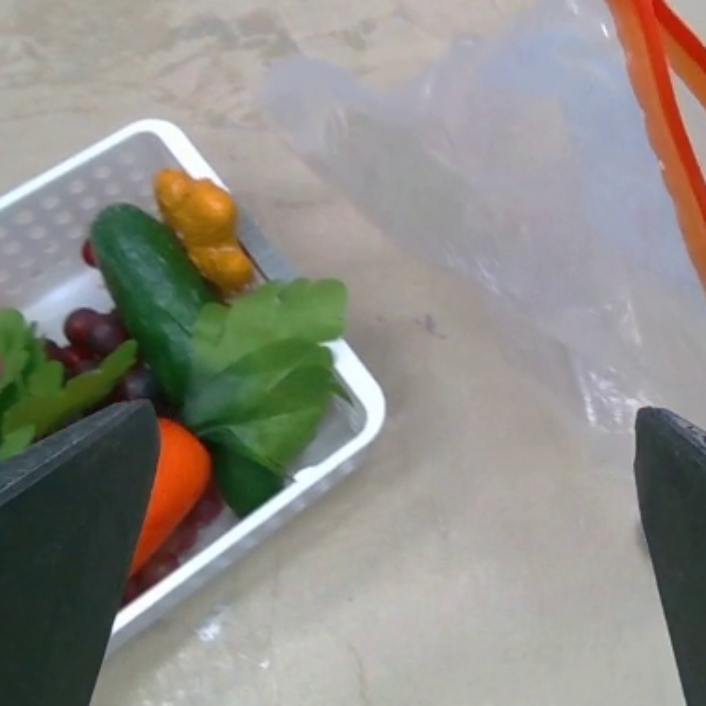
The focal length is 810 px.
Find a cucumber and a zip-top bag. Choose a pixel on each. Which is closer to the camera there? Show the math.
Cucumber: pixel (151, 269), depth ≈ 37.6 cm
Zip-top bag: pixel (509, 194), depth ≈ 49.8 cm
Compare the depths: 37.6 < 49.8
Closer to the camera: cucumber
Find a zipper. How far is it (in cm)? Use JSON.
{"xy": [692, 202], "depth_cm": 20.4}
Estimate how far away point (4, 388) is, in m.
0.350
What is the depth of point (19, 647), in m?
0.099
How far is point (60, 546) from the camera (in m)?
0.108
